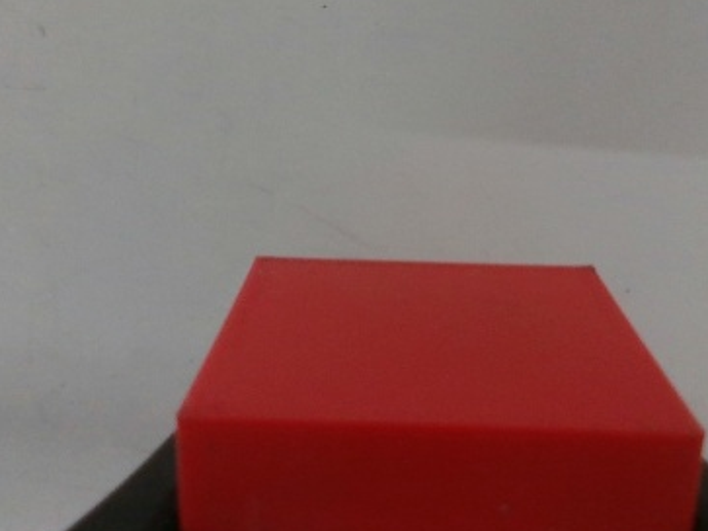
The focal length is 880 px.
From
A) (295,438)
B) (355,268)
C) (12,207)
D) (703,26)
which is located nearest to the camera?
(295,438)

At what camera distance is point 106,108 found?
0.206m

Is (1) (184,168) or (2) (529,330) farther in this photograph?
(1) (184,168)

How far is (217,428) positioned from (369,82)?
0.123 m

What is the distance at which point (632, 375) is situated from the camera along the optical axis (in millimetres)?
107

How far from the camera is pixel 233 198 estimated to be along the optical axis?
20.7 cm

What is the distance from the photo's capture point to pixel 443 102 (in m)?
0.197

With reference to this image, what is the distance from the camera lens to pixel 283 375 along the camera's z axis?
0.100 m

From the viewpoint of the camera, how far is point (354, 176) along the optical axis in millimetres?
203

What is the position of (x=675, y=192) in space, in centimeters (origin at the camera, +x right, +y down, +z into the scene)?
(7.2, -1.6, 19.6)

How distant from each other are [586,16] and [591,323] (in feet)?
0.304

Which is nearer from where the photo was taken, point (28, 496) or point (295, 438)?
point (295, 438)

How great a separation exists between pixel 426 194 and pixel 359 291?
74 mm

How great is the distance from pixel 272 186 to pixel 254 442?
0.401 feet

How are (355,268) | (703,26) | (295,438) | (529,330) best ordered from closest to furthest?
1. (295,438)
2. (529,330)
3. (355,268)
4. (703,26)

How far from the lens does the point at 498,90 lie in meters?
0.195

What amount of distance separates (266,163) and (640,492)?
13.2 cm

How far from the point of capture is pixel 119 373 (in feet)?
0.727

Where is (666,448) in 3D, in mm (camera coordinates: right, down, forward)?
(33, 19, 93)

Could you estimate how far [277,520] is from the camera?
92 mm

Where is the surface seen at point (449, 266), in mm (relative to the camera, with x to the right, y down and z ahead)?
(16, 0, 148)

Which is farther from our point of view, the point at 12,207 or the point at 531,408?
the point at 12,207

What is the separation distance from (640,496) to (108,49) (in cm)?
15.8
